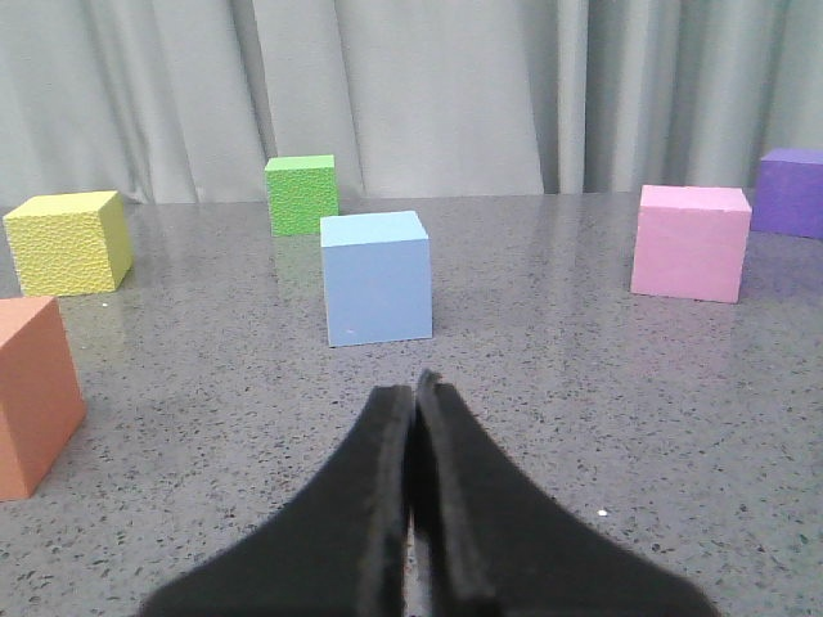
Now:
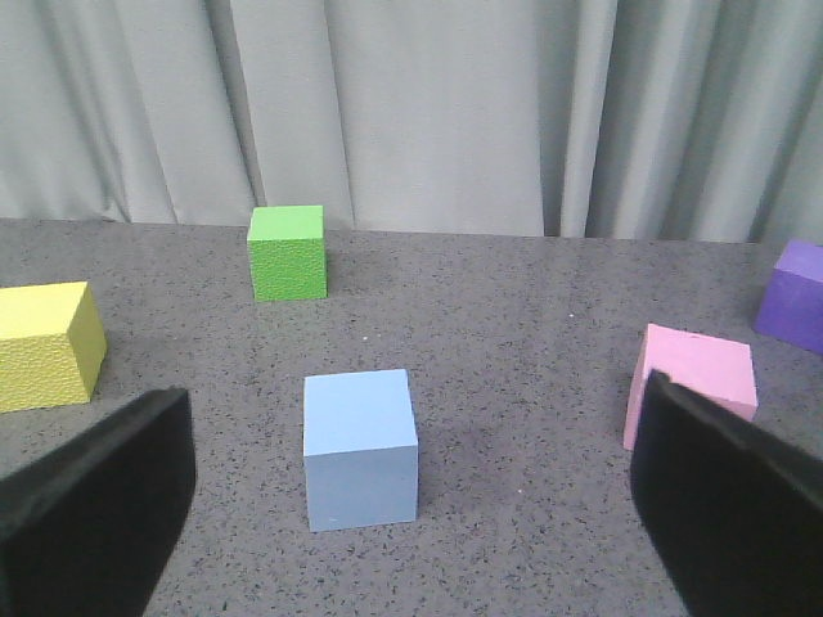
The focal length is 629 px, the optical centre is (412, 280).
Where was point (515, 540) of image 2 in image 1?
[529, 343]
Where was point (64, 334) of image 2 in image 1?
[96, 212]
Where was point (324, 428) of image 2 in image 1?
[340, 235]
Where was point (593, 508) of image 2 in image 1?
[605, 324]
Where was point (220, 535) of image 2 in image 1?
[242, 352]
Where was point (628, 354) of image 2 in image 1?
[630, 247]
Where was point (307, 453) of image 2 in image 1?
[325, 245]
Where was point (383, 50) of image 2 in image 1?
[385, 25]
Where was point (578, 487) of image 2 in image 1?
[589, 315]
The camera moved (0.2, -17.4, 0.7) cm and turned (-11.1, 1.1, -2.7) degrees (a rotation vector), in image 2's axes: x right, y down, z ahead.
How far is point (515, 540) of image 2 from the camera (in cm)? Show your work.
In image 1: (529, 343)
Lens distortion: small
Without the rotation = (529, 343) rotated by (11.1, -1.1, 2.7) degrees = (516, 226)
Disparity in y = 226 - 540 = -314 px
Pixels from centre = 226 - 280 = -54 px
Depth = (focal length * move down - pixels from centre * move ahead) / disparity = (629 * (-17.4) - (-54) * 0.7) / (-314) = (-10944.6 - (-37.8)) / (-314) = -10906.8 / (-314) = 34.7 cm
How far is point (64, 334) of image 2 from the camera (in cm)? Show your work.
In image 1: (96, 212)
Lens distortion: small
Without the rotation = (96, 212) rotated by (11.1, -1.1, 2.7) degrees = (73, 67)
Disparity in y = 67 - 334 = -267 px
Pixels from centre = 67 - 280 = -213 px
Depth = (focal length * move down - pixels from centre * move ahead) / disparity = (629 * (-17.4) - (-213) * 0.7) / (-267) = (-10944.6 - (-149.1)) / (-267) = -10795.5 / (-267) = 40.4 cm
